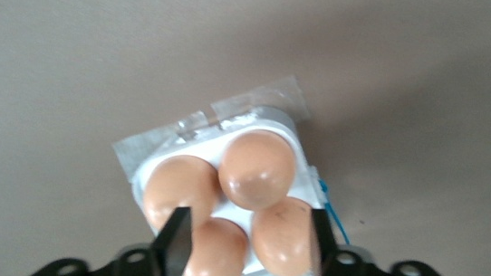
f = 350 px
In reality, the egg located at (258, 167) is 1.5 inches wide.
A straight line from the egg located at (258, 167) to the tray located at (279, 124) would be 1.1 inches long.
